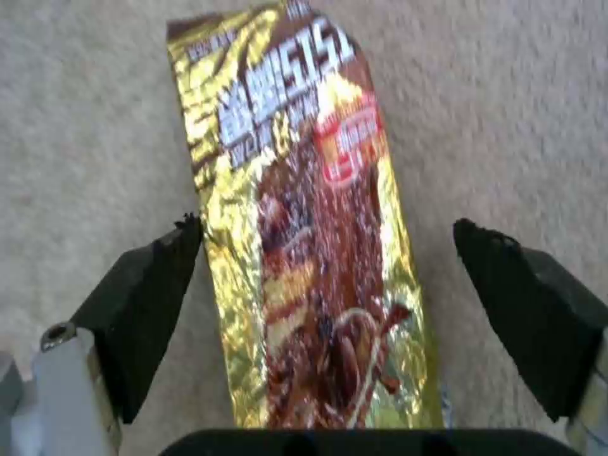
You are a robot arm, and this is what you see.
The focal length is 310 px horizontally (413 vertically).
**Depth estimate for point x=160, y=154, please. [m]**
Approximately 0.144 meters.

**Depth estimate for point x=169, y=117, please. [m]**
Approximately 0.146 meters.

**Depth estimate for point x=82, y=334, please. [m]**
Approximately 0.068 meters.

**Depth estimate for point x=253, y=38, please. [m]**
Approximately 0.124 meters.

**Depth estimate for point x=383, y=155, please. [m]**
Approximately 0.119 meters.

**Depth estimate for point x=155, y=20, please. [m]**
Approximately 0.150 meters.

